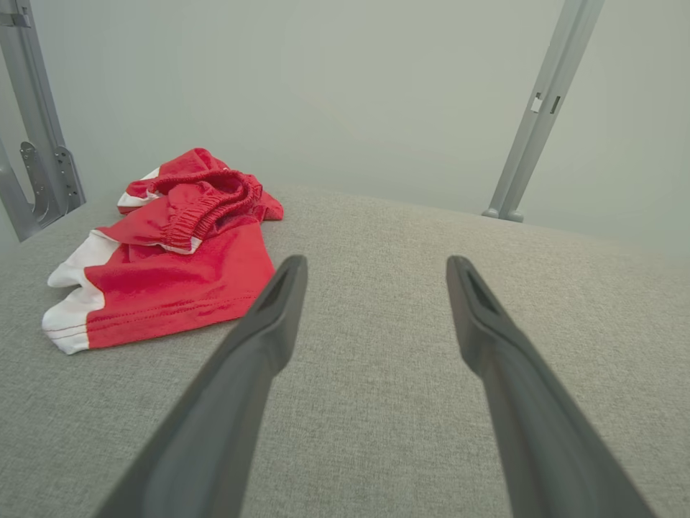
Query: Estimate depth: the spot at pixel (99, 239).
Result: 30.6 cm
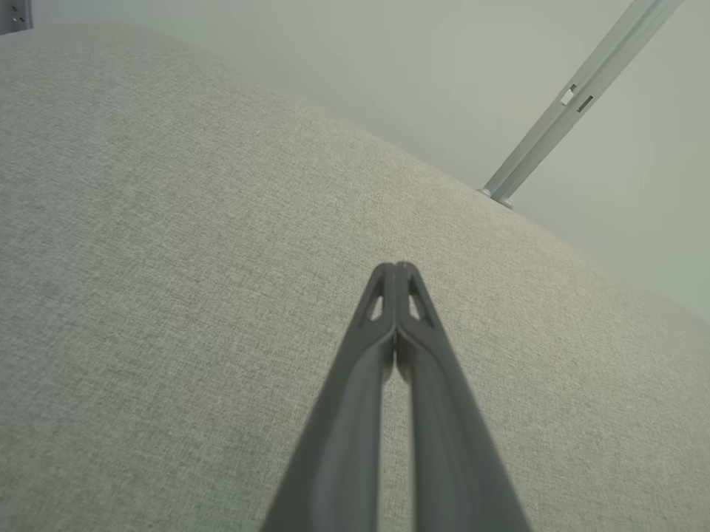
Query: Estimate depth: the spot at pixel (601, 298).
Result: 36.5 cm
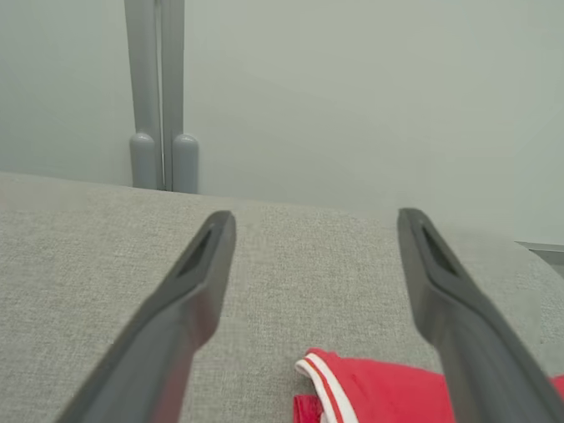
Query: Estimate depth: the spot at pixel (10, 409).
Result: 19.4 cm
